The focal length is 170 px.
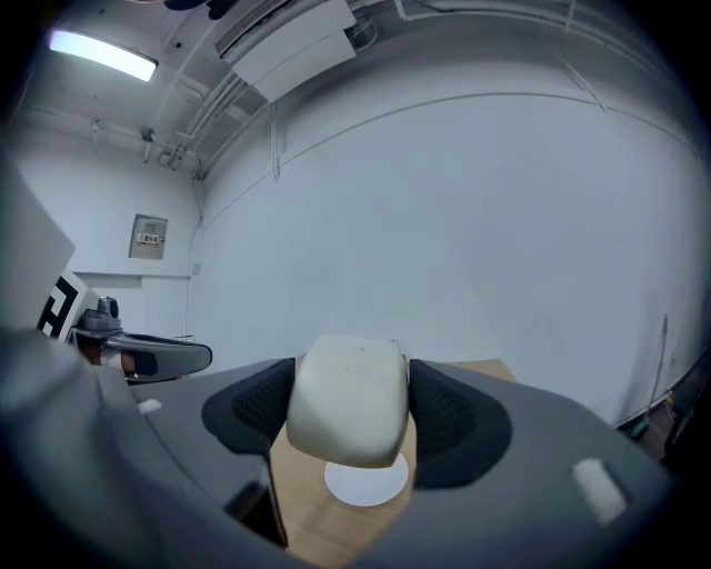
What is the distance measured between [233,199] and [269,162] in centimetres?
53.8

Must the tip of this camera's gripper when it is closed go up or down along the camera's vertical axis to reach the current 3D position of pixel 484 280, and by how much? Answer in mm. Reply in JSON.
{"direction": "up", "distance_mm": 53}

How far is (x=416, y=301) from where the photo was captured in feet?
2.145

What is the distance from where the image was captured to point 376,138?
0.746 meters

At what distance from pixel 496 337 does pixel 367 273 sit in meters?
0.591

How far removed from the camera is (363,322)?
743mm

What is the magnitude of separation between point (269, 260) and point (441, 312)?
1.025 metres

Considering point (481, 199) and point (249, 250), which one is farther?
point (249, 250)

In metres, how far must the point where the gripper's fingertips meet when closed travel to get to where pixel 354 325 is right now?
0.673

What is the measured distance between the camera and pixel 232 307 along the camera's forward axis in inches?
48.13

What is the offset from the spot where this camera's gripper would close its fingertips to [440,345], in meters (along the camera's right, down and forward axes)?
(0.346, 0.204, 0.497)

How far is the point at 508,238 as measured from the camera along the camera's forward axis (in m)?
0.506

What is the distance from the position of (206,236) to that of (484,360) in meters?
2.652

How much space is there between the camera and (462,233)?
0.584 meters

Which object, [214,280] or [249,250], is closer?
[249,250]

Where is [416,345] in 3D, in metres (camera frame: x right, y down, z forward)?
(0.250, 0.265, 0.644)

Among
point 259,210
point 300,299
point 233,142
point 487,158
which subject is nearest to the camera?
point 487,158

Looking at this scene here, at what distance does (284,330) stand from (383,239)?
76.3 cm

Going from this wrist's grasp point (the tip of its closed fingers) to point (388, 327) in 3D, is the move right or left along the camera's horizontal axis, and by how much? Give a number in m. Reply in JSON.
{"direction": "right", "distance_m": 0.148}

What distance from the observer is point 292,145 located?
41.08 inches

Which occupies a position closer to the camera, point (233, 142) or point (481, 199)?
point (481, 199)

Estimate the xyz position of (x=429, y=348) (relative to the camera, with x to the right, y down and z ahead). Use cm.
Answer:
(29.9, 27.4, 62.1)

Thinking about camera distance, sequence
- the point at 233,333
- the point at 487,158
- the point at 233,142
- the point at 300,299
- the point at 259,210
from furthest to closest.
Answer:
the point at 233,142 → the point at 233,333 → the point at 259,210 → the point at 300,299 → the point at 487,158

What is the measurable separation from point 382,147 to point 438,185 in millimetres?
368

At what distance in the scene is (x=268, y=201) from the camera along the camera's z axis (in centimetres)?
107.0

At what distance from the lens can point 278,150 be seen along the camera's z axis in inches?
43.49

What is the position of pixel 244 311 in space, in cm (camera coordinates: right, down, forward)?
(-83.8, 23.7, 113.8)
